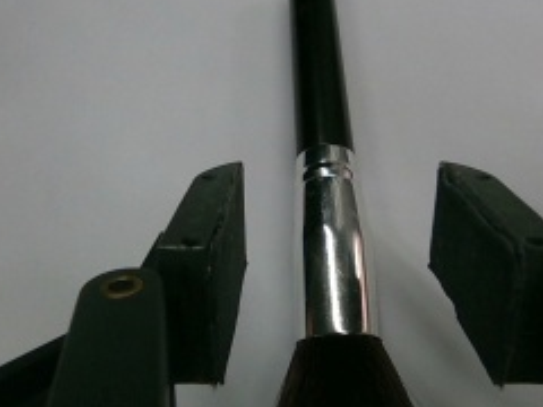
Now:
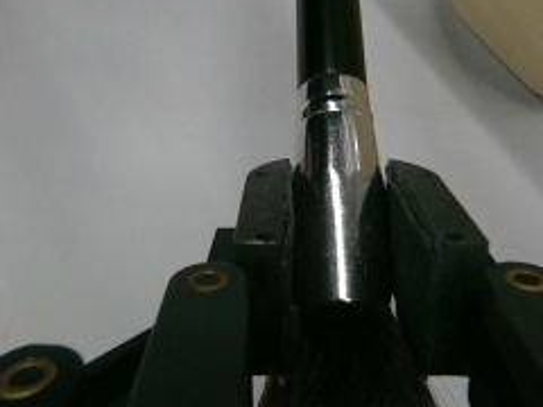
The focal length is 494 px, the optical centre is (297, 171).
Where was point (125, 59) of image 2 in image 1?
out of view
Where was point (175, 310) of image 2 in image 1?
on the gripper
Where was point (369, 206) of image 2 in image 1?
on the gripper
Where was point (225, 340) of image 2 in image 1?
on the gripper
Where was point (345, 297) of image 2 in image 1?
moved
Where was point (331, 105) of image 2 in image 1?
moved
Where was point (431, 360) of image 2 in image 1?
on the gripper
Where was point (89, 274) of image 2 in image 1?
out of view
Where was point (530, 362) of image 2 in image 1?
on the gripper
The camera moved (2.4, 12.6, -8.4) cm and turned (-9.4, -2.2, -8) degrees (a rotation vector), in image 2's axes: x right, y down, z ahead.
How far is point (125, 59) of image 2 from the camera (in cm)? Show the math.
Same point in image 1: out of view, so can't triangulate
Estimated depth ≈ 19.4 cm
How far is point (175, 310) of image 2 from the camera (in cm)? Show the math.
Same point in image 1: it moves with the camera, so can't triangulate
Estimated depth ≈ 6.2 cm
